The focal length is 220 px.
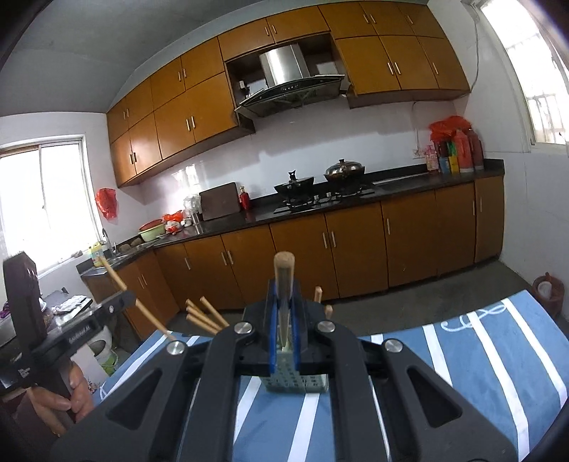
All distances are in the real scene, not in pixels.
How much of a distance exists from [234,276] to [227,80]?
5.235 ft

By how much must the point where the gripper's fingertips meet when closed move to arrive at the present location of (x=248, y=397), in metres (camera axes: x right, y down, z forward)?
(-0.075, 0.315, 0.233)

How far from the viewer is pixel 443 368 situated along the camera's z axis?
0.283 m

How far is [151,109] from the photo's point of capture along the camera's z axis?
62.82 inches

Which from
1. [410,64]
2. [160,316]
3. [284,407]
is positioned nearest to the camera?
[284,407]

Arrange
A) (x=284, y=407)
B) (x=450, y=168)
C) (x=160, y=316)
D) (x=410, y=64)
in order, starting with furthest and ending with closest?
1. (x=160, y=316)
2. (x=450, y=168)
3. (x=410, y=64)
4. (x=284, y=407)

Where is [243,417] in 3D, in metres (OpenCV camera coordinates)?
(-0.080, 0.366, 0.308)

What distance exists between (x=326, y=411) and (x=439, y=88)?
2051 mm

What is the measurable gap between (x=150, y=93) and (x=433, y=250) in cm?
286.7

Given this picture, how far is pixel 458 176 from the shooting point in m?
1.238

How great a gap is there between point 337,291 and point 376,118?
151.9 centimetres

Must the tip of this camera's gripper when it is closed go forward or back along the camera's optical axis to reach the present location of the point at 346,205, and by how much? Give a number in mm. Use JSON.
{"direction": "forward", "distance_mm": 1236}

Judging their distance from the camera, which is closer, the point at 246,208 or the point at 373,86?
the point at 373,86

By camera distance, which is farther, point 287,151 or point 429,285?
point 287,151

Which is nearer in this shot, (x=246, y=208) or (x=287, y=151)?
(x=287, y=151)

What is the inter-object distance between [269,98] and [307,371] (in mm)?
1668

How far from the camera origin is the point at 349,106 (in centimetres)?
166.0

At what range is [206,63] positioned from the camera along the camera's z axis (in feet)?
4.564

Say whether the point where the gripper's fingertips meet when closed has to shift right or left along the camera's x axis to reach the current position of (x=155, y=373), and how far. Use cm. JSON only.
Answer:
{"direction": "left", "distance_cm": 4.4}

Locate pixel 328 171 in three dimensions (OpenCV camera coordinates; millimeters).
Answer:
(333, -449, 1579)

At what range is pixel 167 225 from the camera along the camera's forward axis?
6.950 ft

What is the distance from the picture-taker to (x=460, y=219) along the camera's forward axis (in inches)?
47.79

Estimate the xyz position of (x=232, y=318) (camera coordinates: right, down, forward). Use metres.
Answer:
(-0.439, 0.742, 1.719)

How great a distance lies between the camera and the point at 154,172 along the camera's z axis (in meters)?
2.045

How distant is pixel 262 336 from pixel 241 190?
203.2 centimetres

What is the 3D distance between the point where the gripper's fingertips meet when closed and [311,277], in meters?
1.473

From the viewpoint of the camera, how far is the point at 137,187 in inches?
89.30
